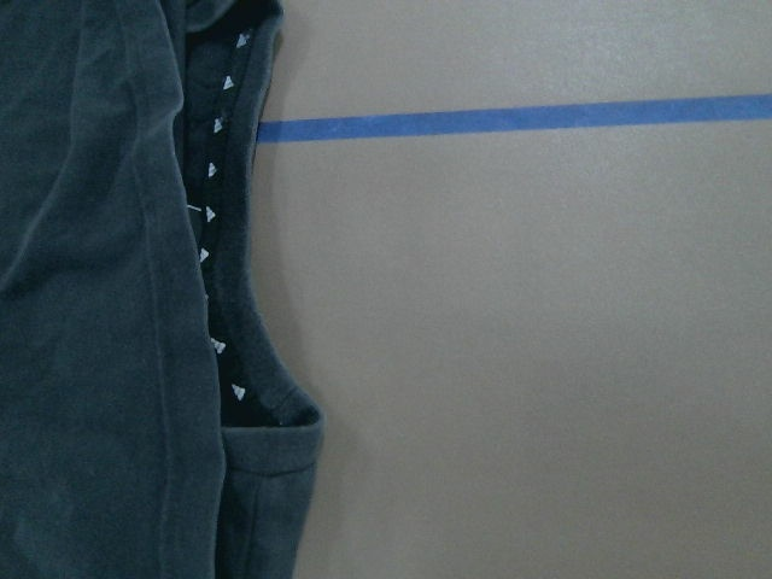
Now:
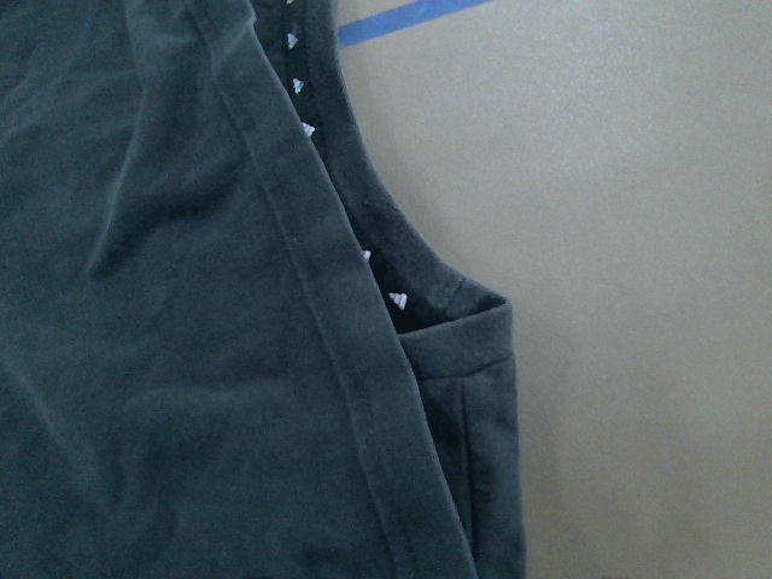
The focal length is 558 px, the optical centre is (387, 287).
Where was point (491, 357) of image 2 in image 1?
[289, 467]
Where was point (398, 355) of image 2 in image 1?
[217, 445]
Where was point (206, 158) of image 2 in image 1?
[110, 225]
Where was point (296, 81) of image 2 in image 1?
[211, 165]
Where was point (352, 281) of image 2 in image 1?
[198, 371]
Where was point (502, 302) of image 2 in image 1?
[316, 419]
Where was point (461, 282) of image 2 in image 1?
[291, 391]
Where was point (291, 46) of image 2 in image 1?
[216, 131]
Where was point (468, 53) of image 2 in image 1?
[362, 181]
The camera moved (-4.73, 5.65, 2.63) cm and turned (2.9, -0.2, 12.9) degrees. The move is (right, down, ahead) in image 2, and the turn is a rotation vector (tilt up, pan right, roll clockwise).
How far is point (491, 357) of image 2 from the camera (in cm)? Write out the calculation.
Same point in image 1: (289, 467)
Lens distortion: small
Without the rotation = (289, 467) rotated by (-2.9, 0.2, -12.9) degrees = (336, 516)
Parallax in y = 516 - 357 = 159 px
Pixels from centre = 516 - 287 = 229 px
Depth = (focal length * move down - pixels from centre * move ahead) / parallax = (558 * 5.65 - 229 * 2.63) / 159 = (3152.7 - 602.27) / 159 = 2550.43 / 159 = 16.0 cm
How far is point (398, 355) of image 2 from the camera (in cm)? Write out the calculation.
Same point in image 1: (217, 445)
Lens distortion: small
Without the rotation = (217, 445) rotated by (-2.9, 0.2, -12.9) degrees = (260, 510)
Parallax in y = 510 - 355 = 155 px
Pixels from centre = 510 - 287 = 223 px
Depth = (focal length * move down - pixels from centre * move ahead) / parallax = (558 * 5.65 - 223 * 2.63) / 155 = (3152.7 - 586.49) / 155 = 2566.21 / 155 = 16.6 cm
